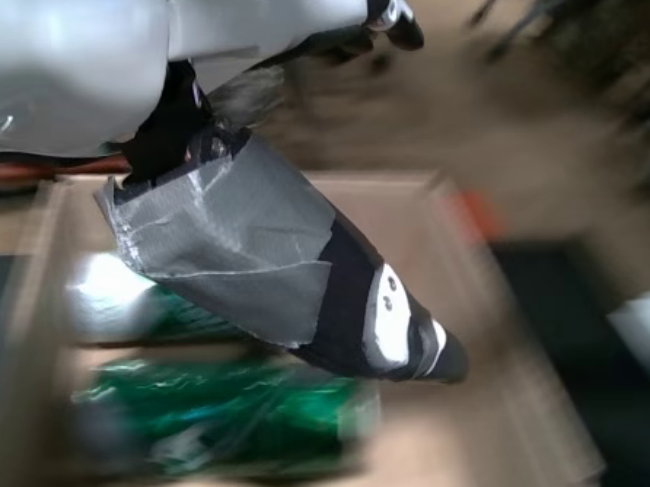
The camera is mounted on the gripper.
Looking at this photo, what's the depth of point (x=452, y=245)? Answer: 33.2 cm
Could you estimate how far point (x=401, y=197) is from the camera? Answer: 35.6 cm
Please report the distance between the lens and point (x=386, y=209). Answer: 35.9 cm
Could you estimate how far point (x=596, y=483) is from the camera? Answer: 32.4 cm
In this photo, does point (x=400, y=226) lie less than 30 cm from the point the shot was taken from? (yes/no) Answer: no
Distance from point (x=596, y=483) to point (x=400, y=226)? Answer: 17.6 cm
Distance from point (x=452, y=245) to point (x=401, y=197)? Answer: 4.5 cm
